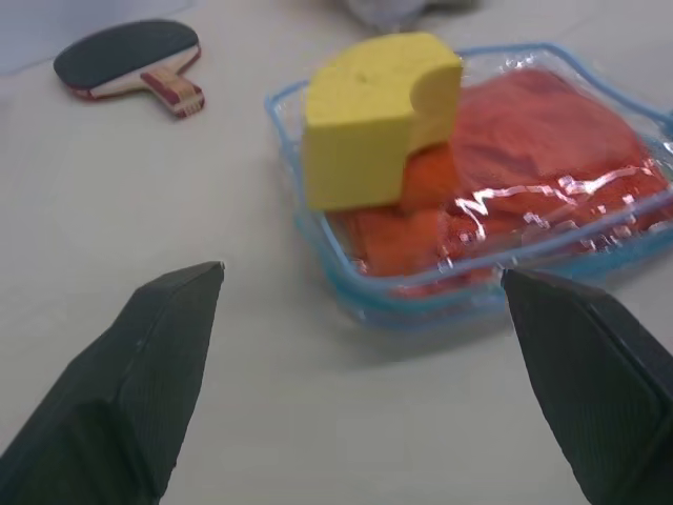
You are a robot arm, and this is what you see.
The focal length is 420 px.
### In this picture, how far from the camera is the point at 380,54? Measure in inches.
7.6 inches

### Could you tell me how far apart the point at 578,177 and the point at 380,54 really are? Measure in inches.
4.4 inches

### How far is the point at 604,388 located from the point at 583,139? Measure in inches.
7.8 inches

